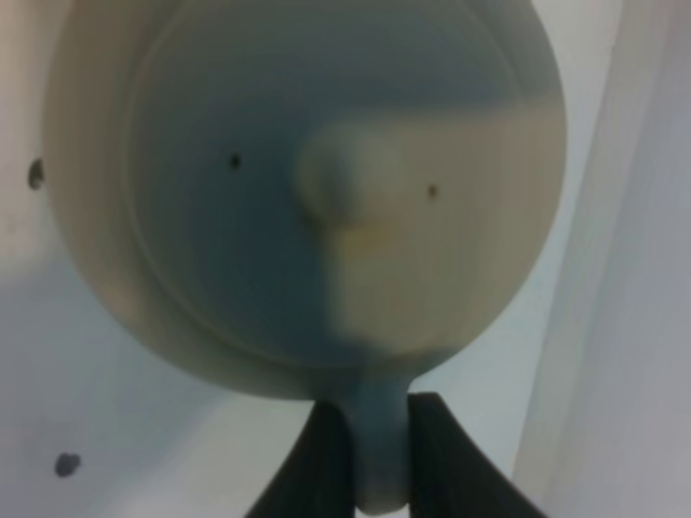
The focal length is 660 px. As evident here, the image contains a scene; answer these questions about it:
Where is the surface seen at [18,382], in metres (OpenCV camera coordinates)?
(-0.087, 0.032, 0.175)

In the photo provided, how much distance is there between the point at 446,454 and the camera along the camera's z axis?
0.09 meters

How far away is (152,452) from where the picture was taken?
0.687ft

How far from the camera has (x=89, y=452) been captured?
0.20m

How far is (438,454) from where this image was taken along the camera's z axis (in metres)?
0.09

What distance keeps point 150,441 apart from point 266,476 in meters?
0.05

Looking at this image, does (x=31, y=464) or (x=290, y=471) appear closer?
(x=290, y=471)

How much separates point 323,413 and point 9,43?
0.11 meters

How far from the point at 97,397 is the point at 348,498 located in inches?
4.57

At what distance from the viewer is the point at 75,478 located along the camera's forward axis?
0.19m

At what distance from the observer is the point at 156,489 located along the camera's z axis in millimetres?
215

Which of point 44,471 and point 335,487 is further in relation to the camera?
point 44,471

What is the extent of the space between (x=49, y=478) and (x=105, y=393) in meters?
0.03

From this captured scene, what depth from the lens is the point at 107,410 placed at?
0.637 ft

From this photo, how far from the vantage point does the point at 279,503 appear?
0.272 feet

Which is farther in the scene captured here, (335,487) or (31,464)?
(31,464)

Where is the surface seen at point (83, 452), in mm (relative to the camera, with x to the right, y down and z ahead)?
(-77, 56, 194)
